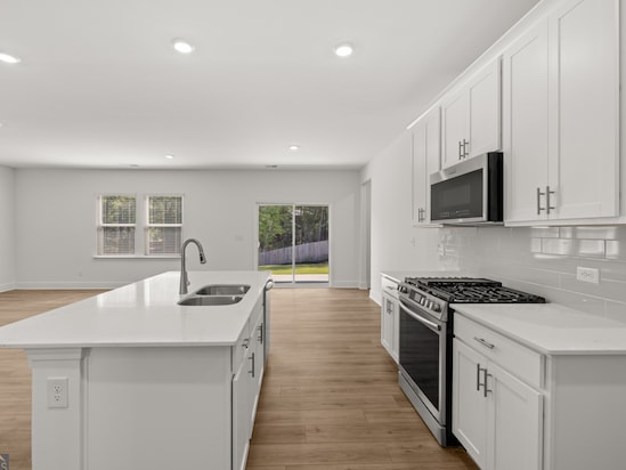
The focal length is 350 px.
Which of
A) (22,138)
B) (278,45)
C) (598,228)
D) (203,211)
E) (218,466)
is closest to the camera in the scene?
(218,466)

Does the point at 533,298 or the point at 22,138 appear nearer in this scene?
the point at 533,298

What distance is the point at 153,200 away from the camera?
7.73 meters

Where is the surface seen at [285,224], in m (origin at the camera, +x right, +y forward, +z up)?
(-0.62, 7.89, 0.24)

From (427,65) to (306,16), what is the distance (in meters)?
1.18

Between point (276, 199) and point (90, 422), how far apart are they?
6518 millimetres

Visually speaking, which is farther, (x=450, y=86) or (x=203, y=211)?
(x=203, y=211)

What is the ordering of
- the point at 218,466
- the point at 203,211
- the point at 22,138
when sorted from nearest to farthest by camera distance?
the point at 218,466
the point at 22,138
the point at 203,211

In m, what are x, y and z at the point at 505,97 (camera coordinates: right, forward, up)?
(1.13, 2.12, 0.81)

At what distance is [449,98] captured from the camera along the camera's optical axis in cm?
281

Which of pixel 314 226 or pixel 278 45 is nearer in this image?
pixel 278 45

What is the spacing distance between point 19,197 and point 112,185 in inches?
78.4

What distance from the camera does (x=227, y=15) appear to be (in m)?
2.20

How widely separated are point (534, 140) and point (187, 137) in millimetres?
4452

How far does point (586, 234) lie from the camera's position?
6.38 ft

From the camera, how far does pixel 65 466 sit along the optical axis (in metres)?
1.42

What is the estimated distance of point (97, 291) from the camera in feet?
24.1

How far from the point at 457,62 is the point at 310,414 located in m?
2.93

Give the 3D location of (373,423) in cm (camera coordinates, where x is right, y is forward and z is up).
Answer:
(41, 244, -129)

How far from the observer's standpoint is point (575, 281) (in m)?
2.03

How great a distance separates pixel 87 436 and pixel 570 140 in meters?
2.47

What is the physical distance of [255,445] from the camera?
7.12 feet

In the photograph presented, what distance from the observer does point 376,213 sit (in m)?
6.55
